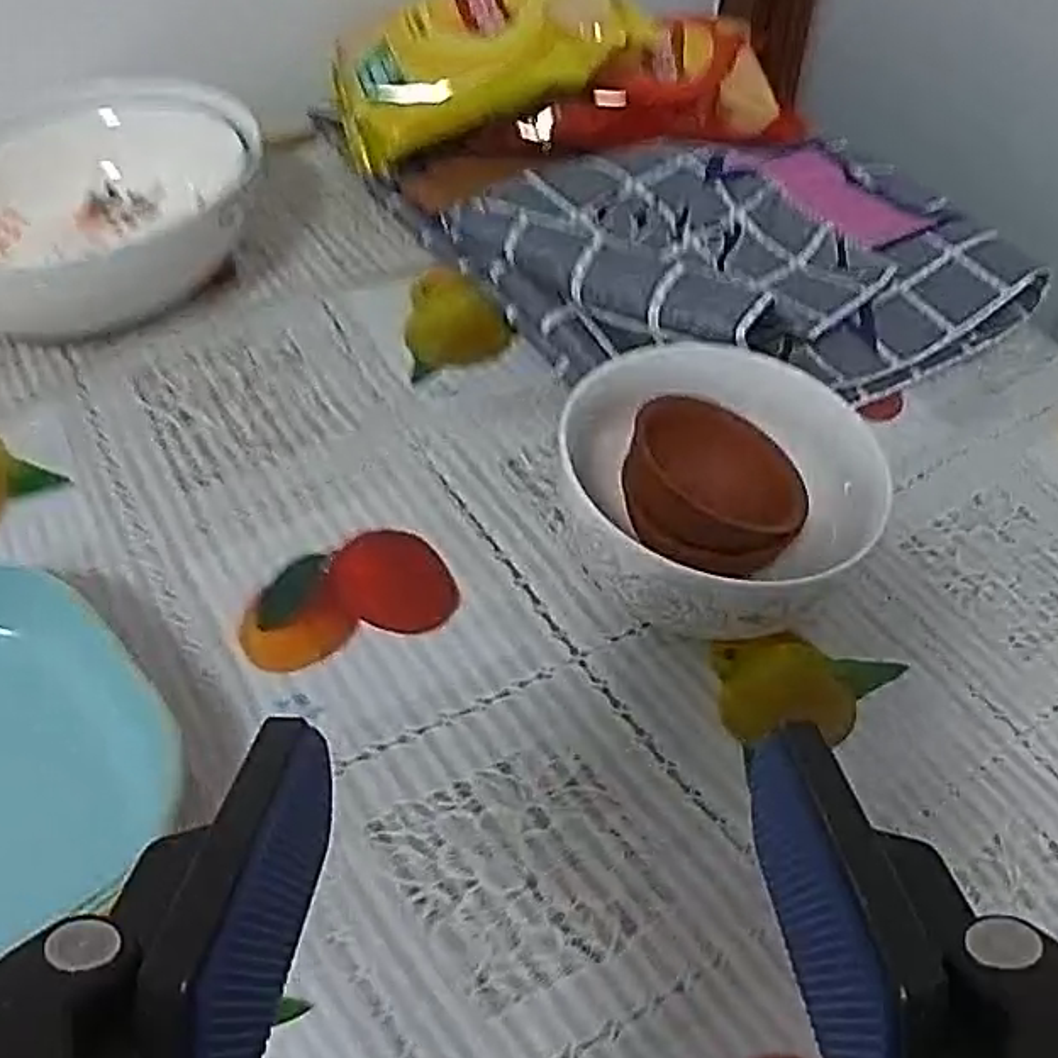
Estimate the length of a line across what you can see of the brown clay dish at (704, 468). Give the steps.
Real span ≈ 7.1 cm
Edges: (634, 426), (796, 534)
Span in the image = √((796 − 634)² + (534 − 426)²) = 195 px
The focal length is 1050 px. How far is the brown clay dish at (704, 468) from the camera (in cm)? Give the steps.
Distance = focal length × real span / span in the image = 1050 × 7.1 / 195 = 38.2 cm
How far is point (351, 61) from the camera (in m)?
0.572
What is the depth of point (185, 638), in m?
0.363
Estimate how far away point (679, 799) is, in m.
0.336
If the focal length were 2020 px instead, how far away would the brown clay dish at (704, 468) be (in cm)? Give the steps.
Distance = focal length × real span / span in the image = 2020 × 7.1 / 195 = 73.5 cm
